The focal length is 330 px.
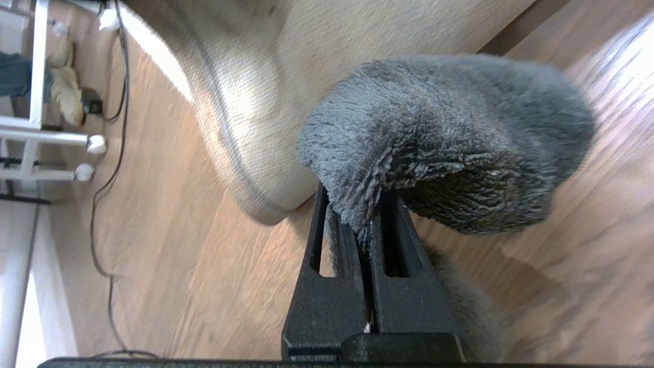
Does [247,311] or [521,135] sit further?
[247,311]

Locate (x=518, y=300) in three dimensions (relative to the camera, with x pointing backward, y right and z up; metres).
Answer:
(-0.262, 0.152, -0.093)

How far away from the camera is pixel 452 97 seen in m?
0.117

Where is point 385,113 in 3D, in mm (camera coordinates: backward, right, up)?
(-104, 18, 22)

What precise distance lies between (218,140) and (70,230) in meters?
1.284

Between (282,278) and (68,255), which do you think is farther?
(68,255)

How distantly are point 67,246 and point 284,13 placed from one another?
56.33 inches

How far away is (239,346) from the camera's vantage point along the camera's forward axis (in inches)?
19.54

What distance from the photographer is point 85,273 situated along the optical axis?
3.515 feet

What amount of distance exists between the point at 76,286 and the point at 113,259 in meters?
0.400

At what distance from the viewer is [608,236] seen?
22.7 cm

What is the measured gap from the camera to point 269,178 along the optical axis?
29.8 centimetres

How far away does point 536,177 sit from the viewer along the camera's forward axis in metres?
0.127

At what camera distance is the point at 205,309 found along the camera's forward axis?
56.4 cm

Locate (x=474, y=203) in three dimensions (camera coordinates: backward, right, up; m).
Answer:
(-0.130, 0.058, -0.008)

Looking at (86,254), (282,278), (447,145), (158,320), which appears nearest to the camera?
(447,145)

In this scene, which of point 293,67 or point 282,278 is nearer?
point 293,67

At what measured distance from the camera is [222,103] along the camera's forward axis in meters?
0.278

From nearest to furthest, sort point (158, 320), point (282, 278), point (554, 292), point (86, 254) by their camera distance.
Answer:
point (554, 292)
point (282, 278)
point (158, 320)
point (86, 254)

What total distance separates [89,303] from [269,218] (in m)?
1.026

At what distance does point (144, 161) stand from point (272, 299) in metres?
0.513

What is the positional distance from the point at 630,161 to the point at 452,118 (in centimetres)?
19.6

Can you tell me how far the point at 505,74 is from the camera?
129 mm
